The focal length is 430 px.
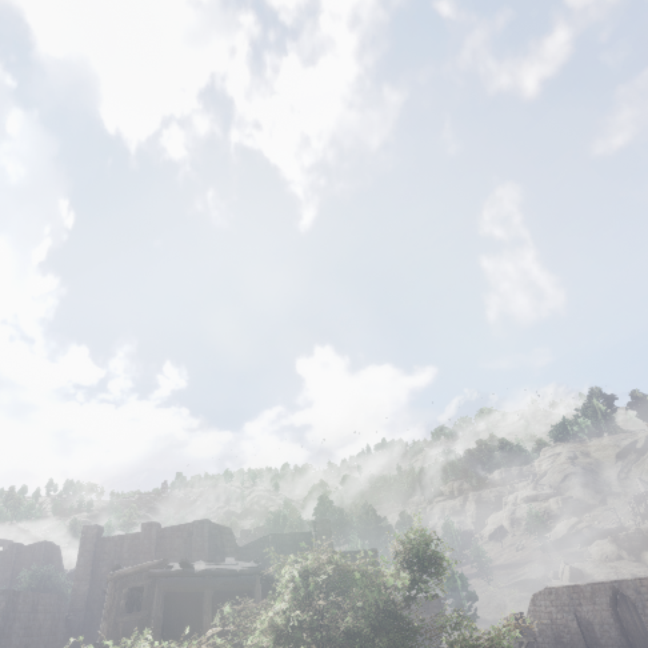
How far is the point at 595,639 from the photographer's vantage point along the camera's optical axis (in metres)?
33.1

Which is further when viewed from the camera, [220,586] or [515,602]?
[515,602]

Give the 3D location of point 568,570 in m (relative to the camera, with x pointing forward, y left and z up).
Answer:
(67.47, -35.88, -37.42)

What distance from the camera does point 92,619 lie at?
2967 cm

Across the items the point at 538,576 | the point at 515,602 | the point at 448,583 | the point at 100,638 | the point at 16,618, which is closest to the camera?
the point at 100,638

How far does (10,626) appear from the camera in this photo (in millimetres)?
23007

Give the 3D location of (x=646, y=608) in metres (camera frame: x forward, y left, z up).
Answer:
(31.15, -21.55, -19.64)

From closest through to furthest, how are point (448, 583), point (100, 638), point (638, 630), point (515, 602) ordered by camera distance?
point (100, 638) → point (638, 630) → point (448, 583) → point (515, 602)

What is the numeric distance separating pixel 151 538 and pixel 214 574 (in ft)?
55.8

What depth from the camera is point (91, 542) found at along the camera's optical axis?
32.3 m

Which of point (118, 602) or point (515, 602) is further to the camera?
point (515, 602)

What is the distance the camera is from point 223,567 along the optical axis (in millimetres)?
19603

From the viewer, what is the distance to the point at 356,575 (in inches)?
213

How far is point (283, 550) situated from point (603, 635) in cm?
2575

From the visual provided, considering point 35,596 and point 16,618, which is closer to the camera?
point 16,618

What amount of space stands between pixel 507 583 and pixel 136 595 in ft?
241

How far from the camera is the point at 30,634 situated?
24577 mm

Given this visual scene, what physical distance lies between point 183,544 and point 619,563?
6541cm

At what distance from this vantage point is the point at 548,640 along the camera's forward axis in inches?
1399

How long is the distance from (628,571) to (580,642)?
129 ft

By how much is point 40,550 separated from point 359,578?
64.5 m

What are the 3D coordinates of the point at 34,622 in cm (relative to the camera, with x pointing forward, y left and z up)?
(2504, 1880, -1928)

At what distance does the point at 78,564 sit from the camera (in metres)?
31.3
